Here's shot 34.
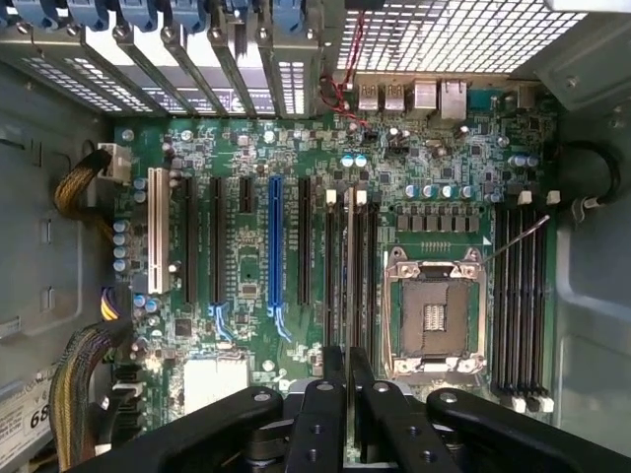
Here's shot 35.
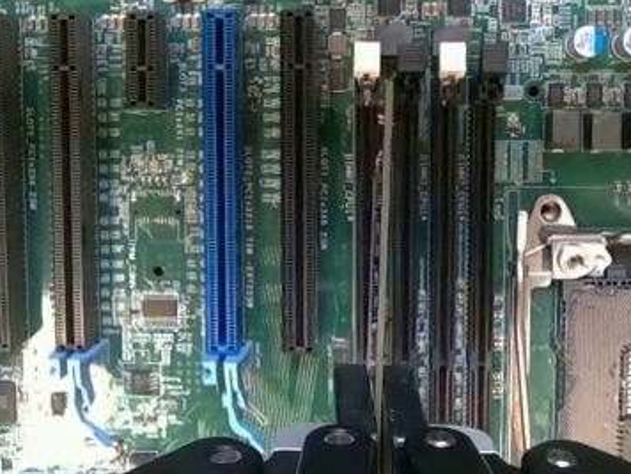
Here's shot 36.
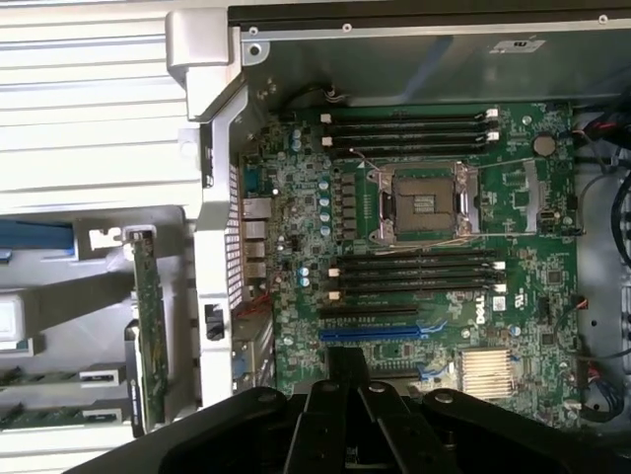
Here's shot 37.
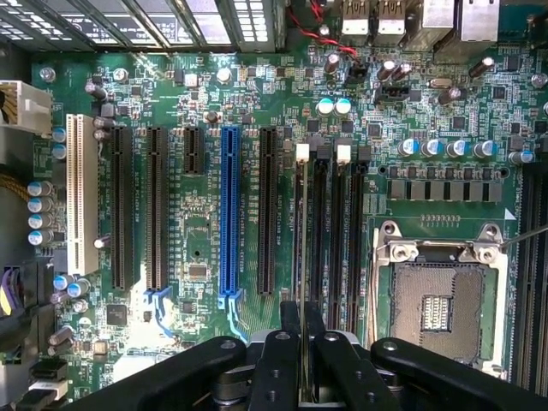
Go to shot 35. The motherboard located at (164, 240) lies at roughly 19.5 centimetres from the camera.
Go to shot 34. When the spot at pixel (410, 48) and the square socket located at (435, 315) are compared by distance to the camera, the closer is the spot at pixel (410, 48).
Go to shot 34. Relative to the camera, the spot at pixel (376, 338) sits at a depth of 28.2 centimetres.
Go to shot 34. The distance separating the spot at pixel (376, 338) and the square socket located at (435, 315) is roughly 4.6 centimetres.
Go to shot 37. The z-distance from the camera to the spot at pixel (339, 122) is 18.6 centimetres.
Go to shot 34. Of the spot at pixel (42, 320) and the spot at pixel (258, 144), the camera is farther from the spot at pixel (258, 144).
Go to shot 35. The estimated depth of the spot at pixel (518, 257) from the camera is 18.8 centimetres.
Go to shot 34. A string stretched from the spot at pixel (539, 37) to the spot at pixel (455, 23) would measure 5.0 centimetres.
